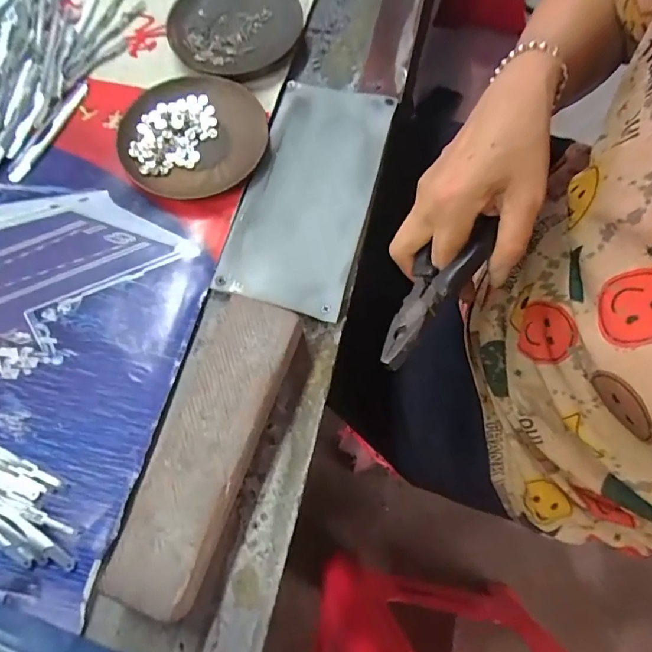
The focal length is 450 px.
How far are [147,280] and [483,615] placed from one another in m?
0.728

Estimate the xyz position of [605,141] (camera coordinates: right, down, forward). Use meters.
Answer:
(0.183, -0.121, 0.294)

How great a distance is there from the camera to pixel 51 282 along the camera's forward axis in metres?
0.331

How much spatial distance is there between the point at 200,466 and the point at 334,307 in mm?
135

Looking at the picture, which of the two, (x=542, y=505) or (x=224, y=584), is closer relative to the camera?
(x=224, y=584)

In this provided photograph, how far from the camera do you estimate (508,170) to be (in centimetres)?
26.6

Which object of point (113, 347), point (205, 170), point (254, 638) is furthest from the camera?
point (205, 170)

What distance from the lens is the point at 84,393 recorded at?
30.5cm

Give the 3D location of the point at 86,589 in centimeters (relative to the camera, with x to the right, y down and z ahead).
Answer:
(-14.2, 15.7, 26.6)

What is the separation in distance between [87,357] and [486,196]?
284mm

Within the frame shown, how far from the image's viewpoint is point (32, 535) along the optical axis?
0.271 m

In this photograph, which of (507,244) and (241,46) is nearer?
(507,244)

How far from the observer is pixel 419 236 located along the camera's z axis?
0.305 metres

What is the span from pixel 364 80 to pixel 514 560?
36.07 inches

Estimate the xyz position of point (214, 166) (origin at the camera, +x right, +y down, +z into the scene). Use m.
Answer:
(-0.089, -0.127, 0.359)

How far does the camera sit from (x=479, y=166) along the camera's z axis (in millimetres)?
269

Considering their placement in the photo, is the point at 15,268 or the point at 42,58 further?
the point at 42,58

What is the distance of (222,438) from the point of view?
0.265m

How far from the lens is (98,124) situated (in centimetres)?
37.6

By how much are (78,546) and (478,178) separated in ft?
1.077

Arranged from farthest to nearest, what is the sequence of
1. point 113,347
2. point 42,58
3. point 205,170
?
point 42,58, point 205,170, point 113,347

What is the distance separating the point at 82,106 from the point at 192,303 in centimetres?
22.5

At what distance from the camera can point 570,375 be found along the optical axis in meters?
0.324
